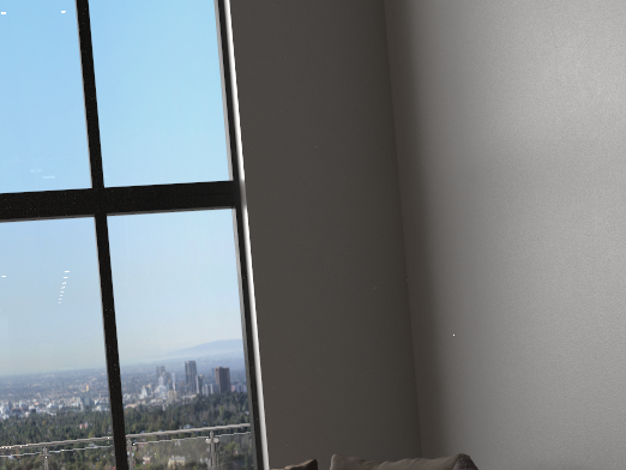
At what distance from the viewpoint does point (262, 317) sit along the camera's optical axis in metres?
6.24

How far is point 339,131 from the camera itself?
6.51 m

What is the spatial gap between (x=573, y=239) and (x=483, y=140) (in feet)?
3.23

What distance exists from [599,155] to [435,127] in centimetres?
170

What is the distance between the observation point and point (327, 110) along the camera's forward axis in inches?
256

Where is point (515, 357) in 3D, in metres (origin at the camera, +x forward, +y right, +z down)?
(5.11, 0.97, 0.60)

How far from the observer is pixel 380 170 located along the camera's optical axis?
6543 millimetres

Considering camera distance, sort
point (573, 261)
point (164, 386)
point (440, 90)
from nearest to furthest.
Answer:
1. point (573, 261)
2. point (440, 90)
3. point (164, 386)

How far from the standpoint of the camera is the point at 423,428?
249 inches

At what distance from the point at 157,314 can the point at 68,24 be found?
1831 mm

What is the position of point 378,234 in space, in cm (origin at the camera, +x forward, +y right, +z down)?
(649, 39, 0)

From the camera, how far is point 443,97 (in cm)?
585

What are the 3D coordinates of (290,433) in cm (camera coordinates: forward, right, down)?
(619, -13, 118)

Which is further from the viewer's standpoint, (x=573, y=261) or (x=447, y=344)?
(x=447, y=344)

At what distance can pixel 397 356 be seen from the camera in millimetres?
6417

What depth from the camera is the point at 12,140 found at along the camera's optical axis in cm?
627

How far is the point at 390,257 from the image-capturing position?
6.49 metres

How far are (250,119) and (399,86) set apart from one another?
3.00 ft

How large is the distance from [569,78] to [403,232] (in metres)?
2.12

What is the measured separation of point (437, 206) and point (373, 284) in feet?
2.34

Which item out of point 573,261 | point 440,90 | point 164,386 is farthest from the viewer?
point 164,386

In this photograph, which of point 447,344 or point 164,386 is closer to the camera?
point 447,344

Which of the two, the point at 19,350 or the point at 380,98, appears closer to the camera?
the point at 19,350
